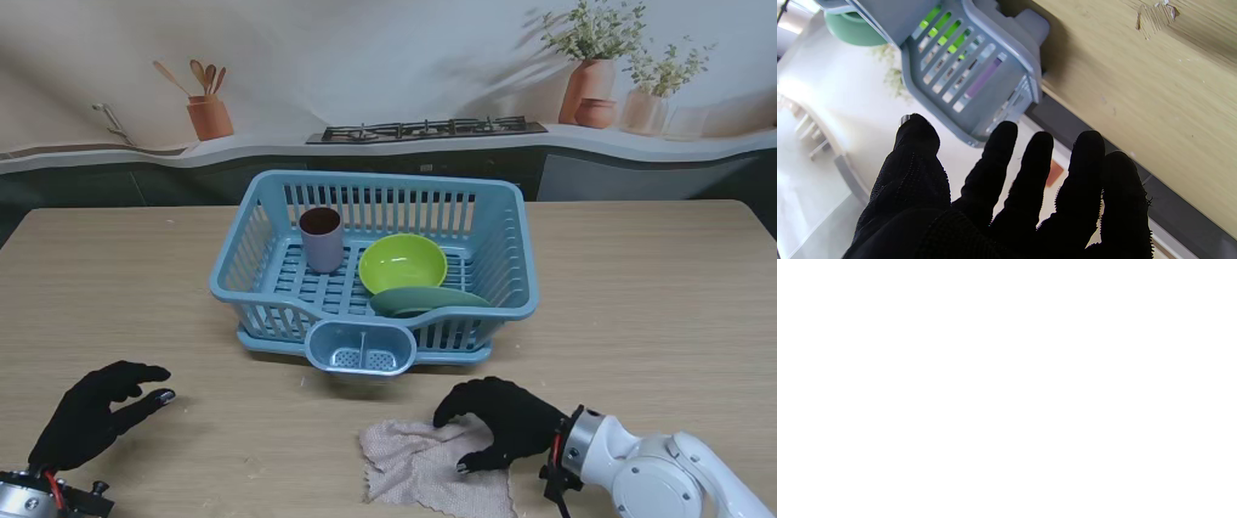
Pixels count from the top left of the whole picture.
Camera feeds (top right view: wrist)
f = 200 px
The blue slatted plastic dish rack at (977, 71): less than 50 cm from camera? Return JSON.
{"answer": true}
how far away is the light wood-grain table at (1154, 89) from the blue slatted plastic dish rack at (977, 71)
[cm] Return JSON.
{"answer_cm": 21.1}
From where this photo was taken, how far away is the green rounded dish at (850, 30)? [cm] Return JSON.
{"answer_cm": 31.5}
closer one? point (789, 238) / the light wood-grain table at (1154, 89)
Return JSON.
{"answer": "light wood-grain table at (1154, 89)"}
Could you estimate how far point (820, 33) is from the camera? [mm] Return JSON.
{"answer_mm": 913}
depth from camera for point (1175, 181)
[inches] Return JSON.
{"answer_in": 17.0}
